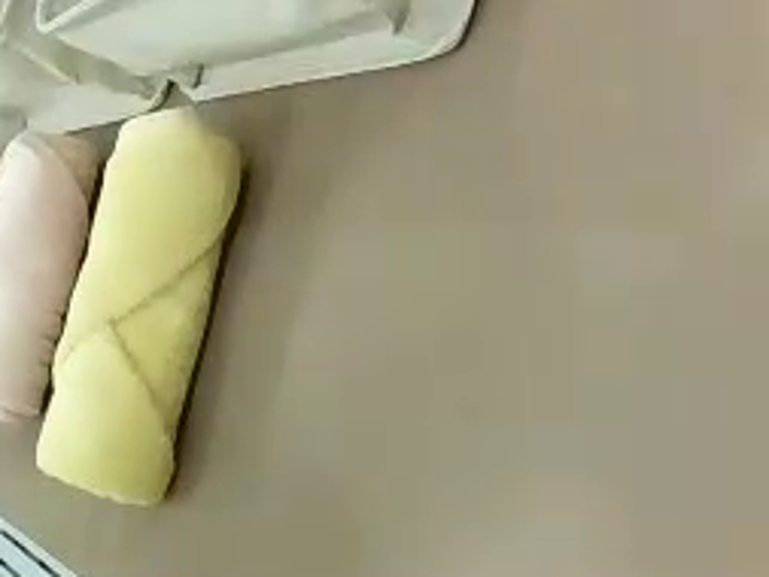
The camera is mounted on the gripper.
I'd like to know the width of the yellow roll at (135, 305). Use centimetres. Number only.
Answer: 7.9
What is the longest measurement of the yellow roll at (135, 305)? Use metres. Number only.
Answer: 0.220
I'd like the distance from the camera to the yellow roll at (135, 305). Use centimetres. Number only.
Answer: 60.6
